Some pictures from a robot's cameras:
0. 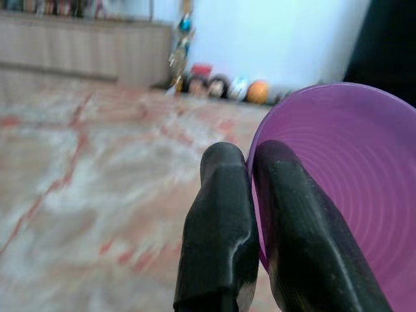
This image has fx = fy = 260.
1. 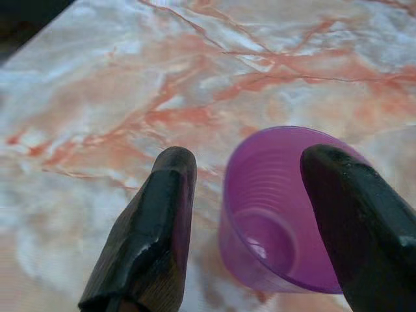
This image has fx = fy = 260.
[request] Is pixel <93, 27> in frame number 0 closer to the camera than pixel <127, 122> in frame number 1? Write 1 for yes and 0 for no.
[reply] 0
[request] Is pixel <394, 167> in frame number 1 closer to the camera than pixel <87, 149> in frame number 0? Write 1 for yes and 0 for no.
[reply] 1
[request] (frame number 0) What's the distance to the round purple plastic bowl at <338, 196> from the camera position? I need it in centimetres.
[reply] 13.4 centimetres
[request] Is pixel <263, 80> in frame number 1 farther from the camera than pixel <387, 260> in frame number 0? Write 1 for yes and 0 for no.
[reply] 1
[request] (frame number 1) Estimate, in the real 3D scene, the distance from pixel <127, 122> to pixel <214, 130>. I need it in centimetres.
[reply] 7.9 centimetres
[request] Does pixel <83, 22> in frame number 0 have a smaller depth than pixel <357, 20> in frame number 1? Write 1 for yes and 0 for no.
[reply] 0
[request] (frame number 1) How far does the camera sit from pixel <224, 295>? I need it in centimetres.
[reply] 16.5 centimetres
